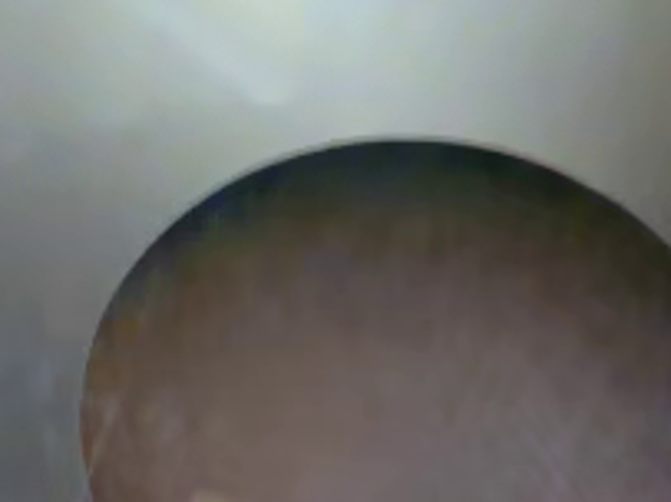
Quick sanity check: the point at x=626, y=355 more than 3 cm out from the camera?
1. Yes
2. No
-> 1
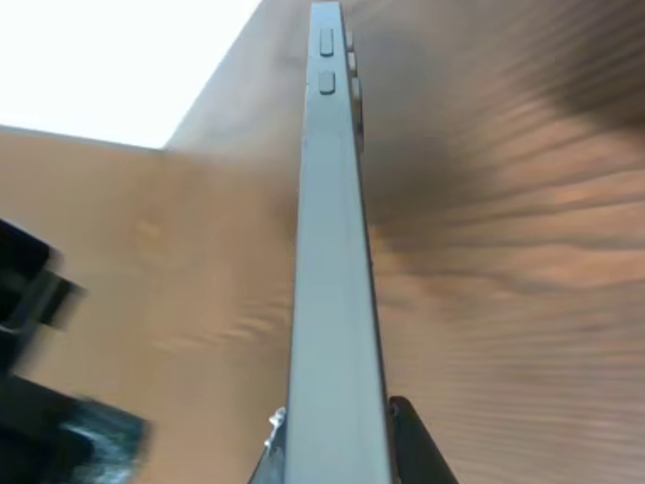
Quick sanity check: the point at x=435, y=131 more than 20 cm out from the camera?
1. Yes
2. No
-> 1
